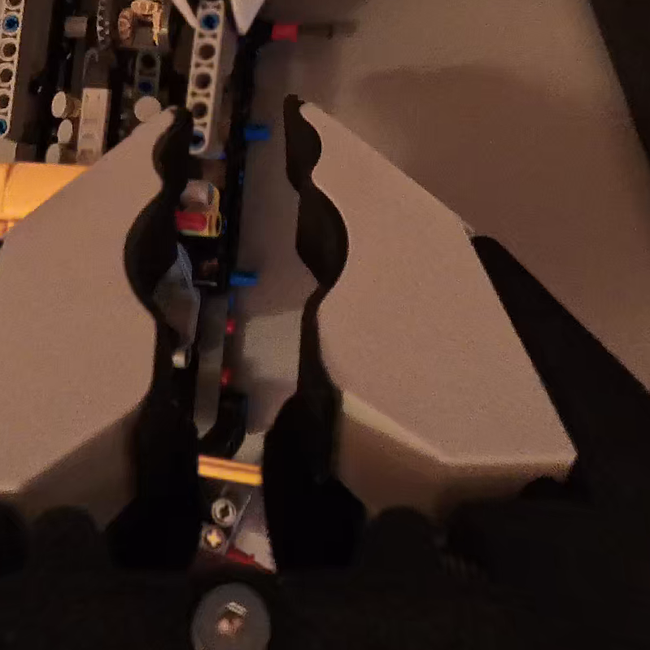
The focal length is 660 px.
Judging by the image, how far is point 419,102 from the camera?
205mm

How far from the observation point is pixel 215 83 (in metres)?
0.163

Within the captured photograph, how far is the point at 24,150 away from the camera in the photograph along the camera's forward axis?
18.8cm

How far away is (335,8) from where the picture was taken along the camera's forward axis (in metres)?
0.203

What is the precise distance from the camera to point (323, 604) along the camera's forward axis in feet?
0.190

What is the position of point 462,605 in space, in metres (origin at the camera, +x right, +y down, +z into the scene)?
(0.010, 0.020, 0.059)

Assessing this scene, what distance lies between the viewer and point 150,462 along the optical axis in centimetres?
7.7

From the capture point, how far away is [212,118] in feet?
0.543

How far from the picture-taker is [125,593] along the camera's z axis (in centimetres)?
5.7

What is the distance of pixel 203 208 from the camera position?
0.174 metres
